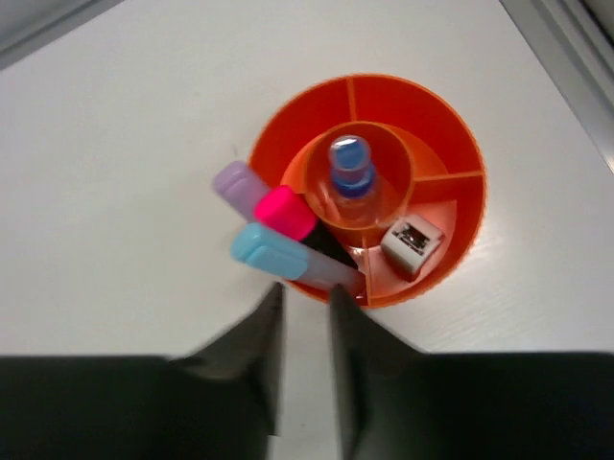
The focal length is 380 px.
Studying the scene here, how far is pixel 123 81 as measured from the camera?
0.380 metres

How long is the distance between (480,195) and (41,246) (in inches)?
15.61

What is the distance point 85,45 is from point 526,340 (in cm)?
50.3

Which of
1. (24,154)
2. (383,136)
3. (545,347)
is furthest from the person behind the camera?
(24,154)

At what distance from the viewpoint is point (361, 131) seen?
0.218 meters

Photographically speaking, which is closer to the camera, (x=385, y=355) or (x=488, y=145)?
(x=385, y=355)

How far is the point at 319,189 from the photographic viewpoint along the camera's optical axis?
0.706 ft

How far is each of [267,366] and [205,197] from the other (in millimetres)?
263

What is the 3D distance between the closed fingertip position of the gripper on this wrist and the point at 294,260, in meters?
0.056

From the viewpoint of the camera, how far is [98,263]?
0.357 meters

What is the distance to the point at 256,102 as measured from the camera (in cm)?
35.3

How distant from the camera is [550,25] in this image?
33.2cm

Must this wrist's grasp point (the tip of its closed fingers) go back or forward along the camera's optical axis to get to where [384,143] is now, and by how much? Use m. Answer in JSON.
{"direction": "forward", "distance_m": 0.067}

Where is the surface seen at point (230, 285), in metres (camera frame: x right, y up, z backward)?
(-0.072, -0.046, -0.333)

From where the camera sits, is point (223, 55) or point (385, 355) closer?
point (385, 355)

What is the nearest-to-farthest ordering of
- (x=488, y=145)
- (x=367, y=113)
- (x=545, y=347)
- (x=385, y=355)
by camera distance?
(x=385, y=355) → (x=367, y=113) → (x=545, y=347) → (x=488, y=145)

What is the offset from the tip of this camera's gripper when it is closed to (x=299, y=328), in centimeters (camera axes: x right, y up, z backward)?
(-0.8, -5.7, -16.9)

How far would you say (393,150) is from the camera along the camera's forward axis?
21.4 cm

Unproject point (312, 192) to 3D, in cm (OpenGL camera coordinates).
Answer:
(0.0, 2.3, -21.4)

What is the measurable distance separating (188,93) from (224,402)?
0.364 meters

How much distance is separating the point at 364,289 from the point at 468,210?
8.4cm

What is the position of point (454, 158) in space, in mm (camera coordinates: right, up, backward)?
(92, 48, -244)

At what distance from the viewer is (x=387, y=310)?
0.309 metres

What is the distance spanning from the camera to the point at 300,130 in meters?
0.265

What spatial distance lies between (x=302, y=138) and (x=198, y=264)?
0.153 m

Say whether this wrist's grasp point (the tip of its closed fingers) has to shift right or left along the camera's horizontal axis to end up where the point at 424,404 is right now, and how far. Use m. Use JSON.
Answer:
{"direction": "right", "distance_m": 0.016}

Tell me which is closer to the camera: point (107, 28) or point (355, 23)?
point (355, 23)
